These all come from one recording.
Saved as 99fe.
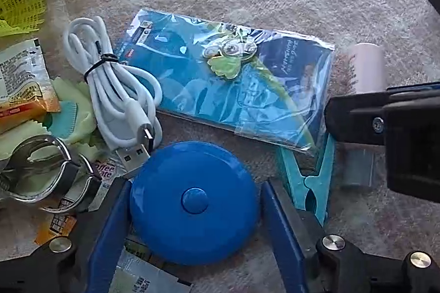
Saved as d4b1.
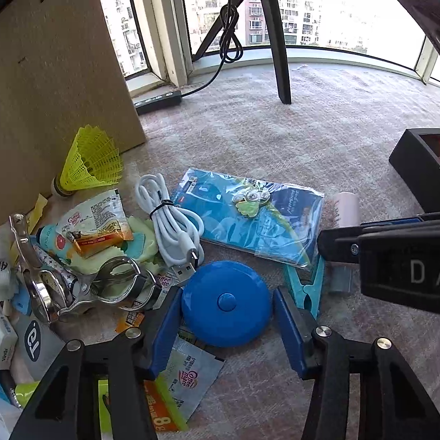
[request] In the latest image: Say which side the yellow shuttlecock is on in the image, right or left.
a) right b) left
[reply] b) left
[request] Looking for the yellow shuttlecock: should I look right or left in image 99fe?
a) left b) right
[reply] a) left
